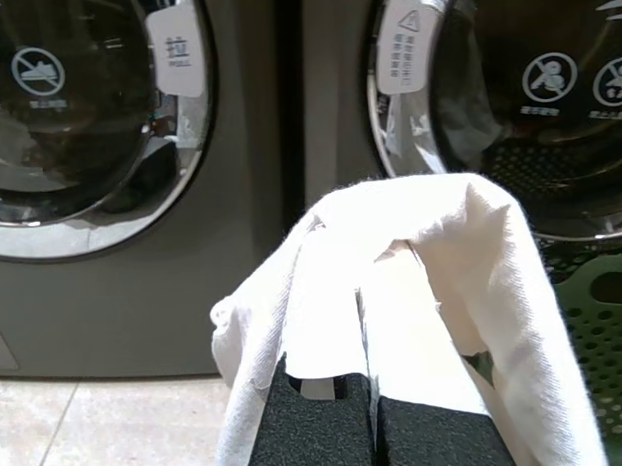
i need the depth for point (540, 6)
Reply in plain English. From where the picture was taken, point (540, 6) is about 21.1 inches away.
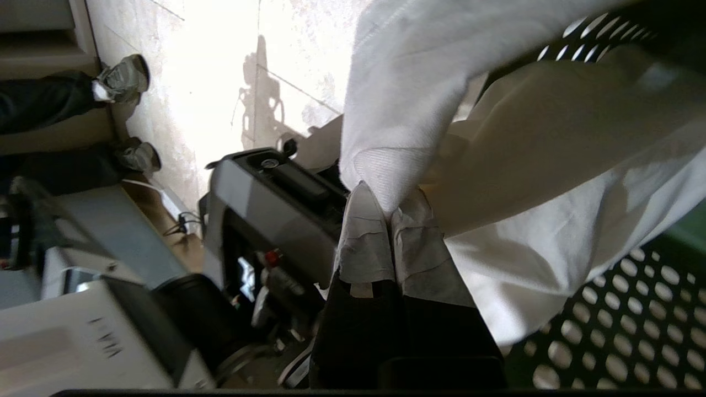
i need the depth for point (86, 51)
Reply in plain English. From where the picture was taken, point (86, 51) is about 59.7 inches away.
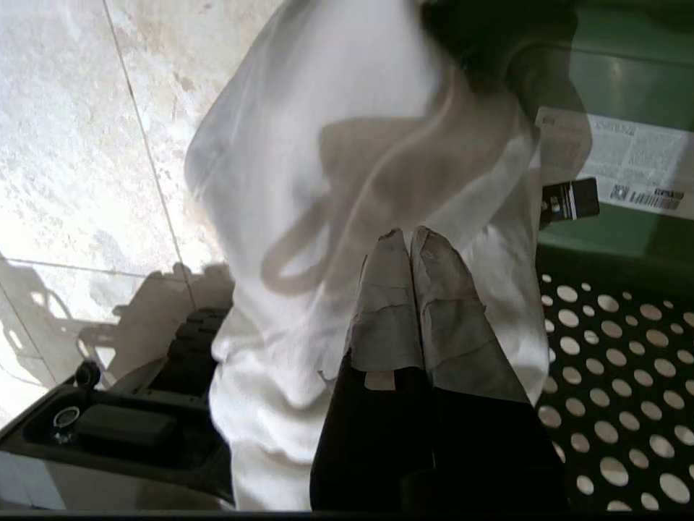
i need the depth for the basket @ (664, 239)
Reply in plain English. From where the picture was taken, the basket @ (664, 239) is about 16.4 inches away.
